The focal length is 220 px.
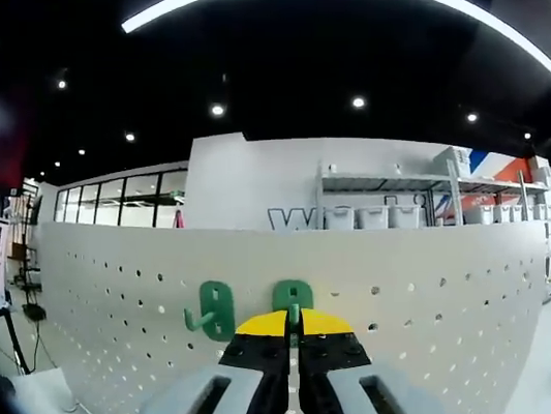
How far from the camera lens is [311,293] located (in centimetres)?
12.5

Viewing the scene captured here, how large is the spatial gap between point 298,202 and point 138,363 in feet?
8.168

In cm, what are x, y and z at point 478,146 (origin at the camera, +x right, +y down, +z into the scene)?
(340.7, -106.5, 240.3)

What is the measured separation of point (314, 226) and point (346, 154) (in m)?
1.001

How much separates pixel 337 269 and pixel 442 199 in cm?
305.0

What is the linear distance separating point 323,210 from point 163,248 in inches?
78.42

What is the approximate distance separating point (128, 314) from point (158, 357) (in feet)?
0.153

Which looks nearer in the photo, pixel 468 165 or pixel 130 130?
pixel 468 165

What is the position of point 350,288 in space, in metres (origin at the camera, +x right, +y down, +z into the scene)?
(0.046, 0.051, 0.123)

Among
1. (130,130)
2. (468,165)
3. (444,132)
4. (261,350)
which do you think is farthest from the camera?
(130,130)

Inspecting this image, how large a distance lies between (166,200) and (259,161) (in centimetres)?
188.0

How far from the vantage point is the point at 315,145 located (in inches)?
106.25

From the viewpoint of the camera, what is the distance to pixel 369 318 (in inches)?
4.61

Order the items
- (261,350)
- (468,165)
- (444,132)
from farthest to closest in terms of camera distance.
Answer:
(444,132) → (468,165) → (261,350)

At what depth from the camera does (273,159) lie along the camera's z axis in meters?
2.717

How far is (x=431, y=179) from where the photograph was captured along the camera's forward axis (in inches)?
75.76

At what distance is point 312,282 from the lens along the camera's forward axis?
0.421 ft

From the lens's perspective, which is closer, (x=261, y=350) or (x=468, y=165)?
(x=261, y=350)

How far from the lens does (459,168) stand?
182.8cm

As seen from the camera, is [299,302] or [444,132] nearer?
[299,302]

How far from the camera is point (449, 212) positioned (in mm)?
2017

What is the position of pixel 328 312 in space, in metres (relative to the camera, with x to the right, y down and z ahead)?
(0.032, 0.066, 0.123)

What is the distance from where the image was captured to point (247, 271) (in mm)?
136
